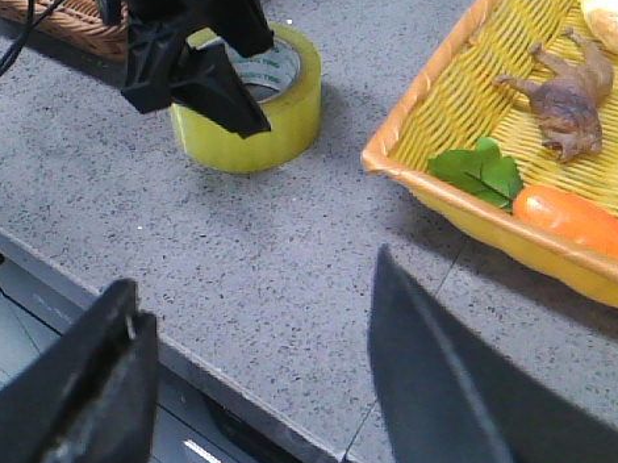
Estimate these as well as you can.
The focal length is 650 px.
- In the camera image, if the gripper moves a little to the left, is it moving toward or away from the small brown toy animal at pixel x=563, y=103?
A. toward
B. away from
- B.
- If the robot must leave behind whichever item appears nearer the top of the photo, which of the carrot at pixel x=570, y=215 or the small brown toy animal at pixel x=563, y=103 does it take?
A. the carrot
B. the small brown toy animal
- A.
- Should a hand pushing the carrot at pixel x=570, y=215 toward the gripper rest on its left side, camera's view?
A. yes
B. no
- B.
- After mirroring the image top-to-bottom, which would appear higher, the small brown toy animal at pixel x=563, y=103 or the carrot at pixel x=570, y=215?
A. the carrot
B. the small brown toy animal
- A.
